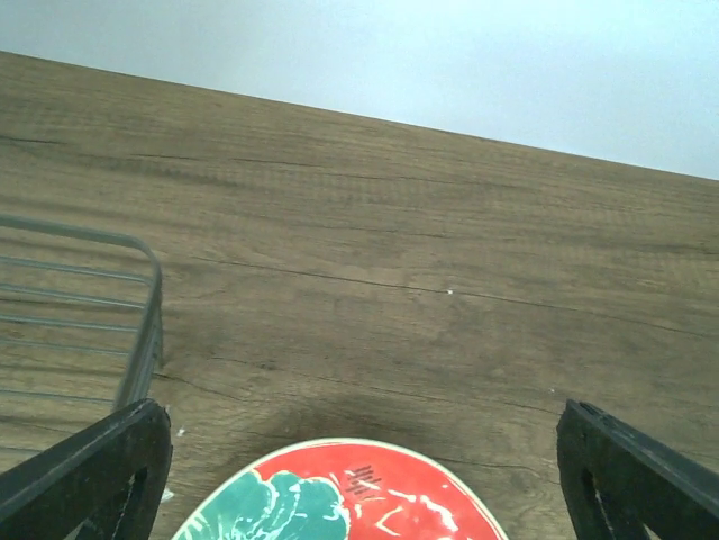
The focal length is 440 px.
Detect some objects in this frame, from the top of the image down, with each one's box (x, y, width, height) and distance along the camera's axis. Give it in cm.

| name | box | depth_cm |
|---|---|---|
| gray metal wire rack | [0, 214, 163, 257] | 29.8 |
| red and green plate | [174, 439, 333, 101] | 25.3 |

